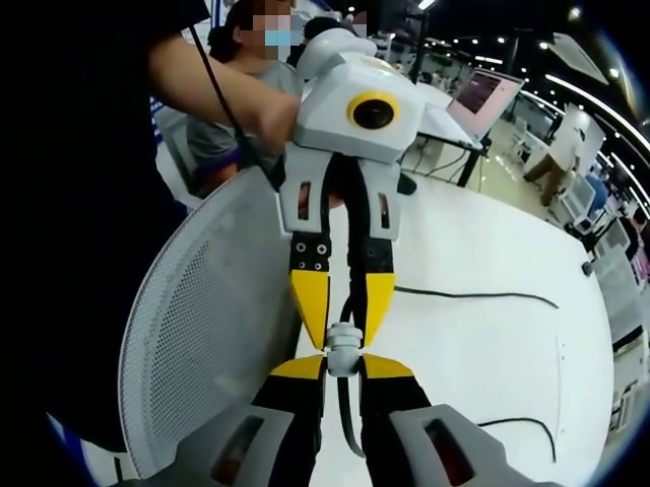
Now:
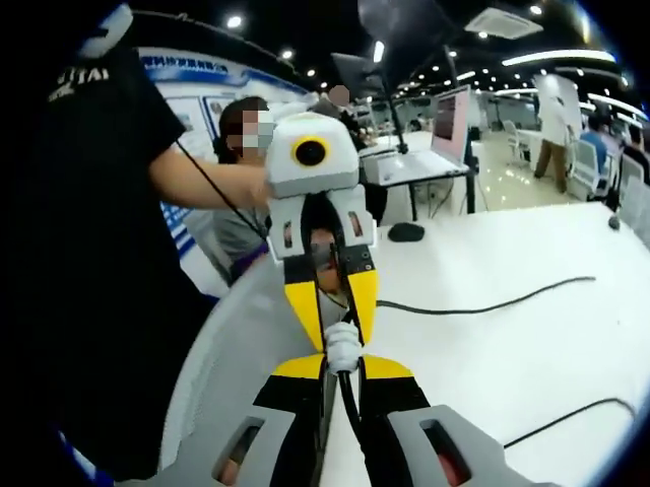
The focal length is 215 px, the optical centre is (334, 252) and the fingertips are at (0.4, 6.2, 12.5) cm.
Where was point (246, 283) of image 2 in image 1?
[220, 202]
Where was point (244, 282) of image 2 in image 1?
[217, 199]
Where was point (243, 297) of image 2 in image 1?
[215, 217]
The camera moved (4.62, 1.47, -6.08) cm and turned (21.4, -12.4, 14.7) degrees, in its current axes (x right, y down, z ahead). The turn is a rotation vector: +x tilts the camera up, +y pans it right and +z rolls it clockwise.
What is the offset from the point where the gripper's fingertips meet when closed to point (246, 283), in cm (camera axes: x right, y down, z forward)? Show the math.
In image 1: (220, 202)
Lens distortion: too large to triangulate
Depth ≈ 30.9 cm
Right of the camera ≈ -13.5 cm
Down from the camera ≈ 4.9 cm
From the fingertips = (right, down, depth) − fingertips = (-13.5, 4.9, 30.9) − (0.4, 6.2, 12.5) = (-13.9, -1.3, 18.4) cm
If I closed now, would that point be between the fingertips? no
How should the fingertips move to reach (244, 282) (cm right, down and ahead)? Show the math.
In image 1: (217, 199)
Lens distortion: too large to triangulate
Depth ≈ 30.8 cm
Right of the camera ≈ -13.8 cm
Down from the camera ≈ 4.7 cm
From the fingertips = (right, down, depth) − fingertips = (-13.8, 4.7, 30.8) − (0.4, 6.2, 12.5) = (-14.2, -1.5, 18.3) cm
If I closed now, would that point be between the fingertips? no
